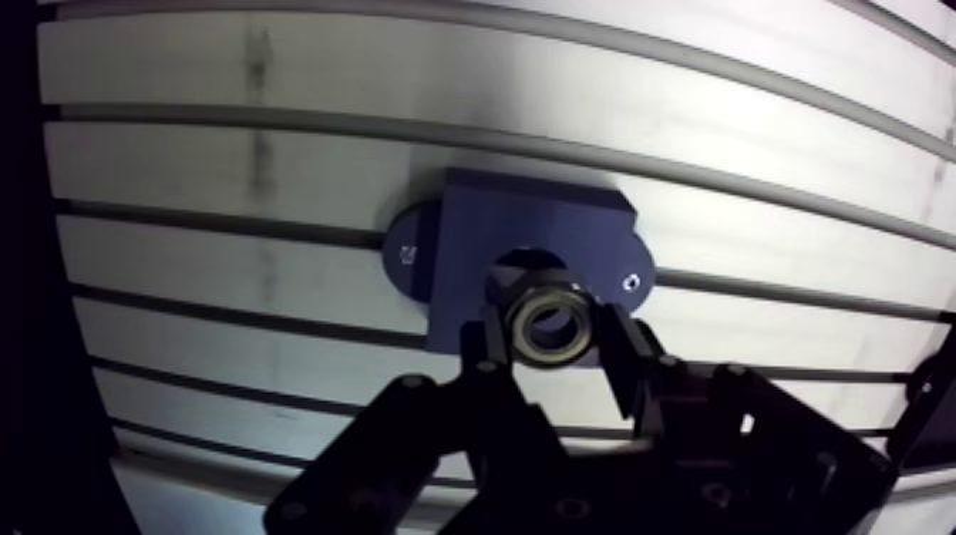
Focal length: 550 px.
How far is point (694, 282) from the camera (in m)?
0.247
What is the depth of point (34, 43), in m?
0.187
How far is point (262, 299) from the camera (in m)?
0.250
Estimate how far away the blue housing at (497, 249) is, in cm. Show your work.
True size: about 10.5 cm
Edge pixels: (387, 277), (634, 216)
Size in the image = sqrt((634 - 387)^2 + (277 - 216)^2) = 254 px
Depth = focal length * true size / size in the image = 550 * 10.5 / 254 = 22.7 cm
